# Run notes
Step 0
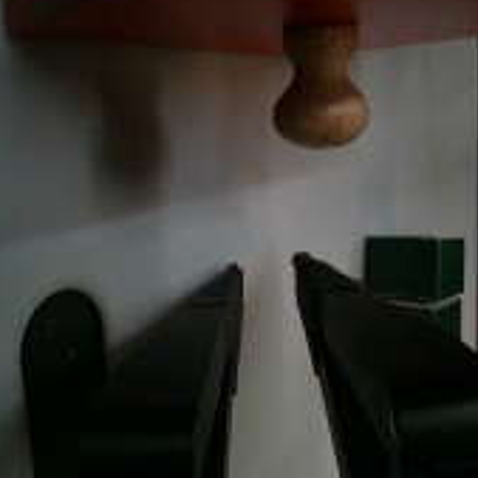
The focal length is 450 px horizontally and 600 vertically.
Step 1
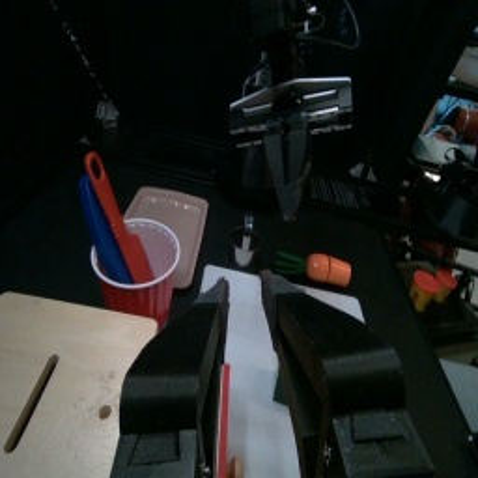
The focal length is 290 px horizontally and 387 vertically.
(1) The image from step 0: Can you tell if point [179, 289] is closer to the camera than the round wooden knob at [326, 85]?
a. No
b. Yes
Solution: a. No
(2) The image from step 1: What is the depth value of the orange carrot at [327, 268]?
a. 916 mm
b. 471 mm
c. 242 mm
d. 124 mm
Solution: b. 471 mm
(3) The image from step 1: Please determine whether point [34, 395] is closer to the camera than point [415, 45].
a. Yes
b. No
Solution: a. Yes
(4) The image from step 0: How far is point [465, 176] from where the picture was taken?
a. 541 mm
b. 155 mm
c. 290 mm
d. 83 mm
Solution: c. 290 mm
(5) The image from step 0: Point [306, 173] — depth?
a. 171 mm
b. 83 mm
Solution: a. 171 mm
